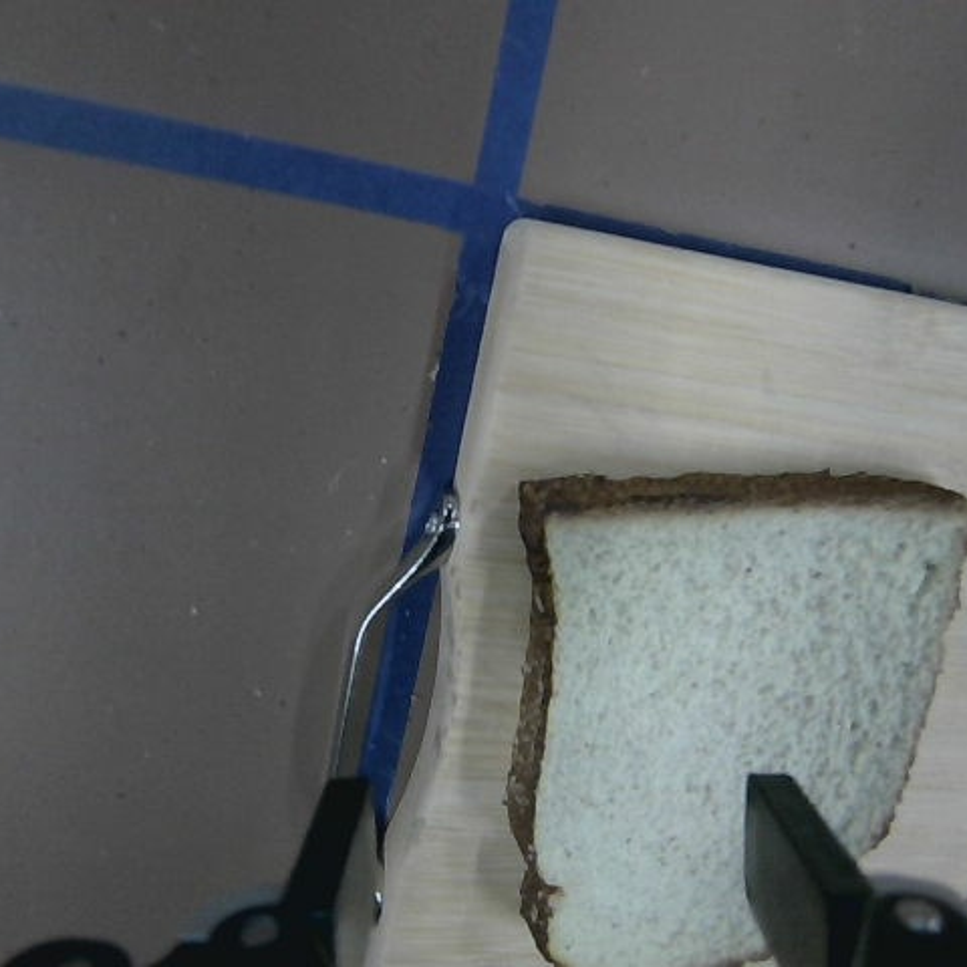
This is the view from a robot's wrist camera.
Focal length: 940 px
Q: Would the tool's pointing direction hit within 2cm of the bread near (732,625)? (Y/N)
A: N
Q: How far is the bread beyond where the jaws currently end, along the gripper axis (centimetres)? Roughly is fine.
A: 6cm
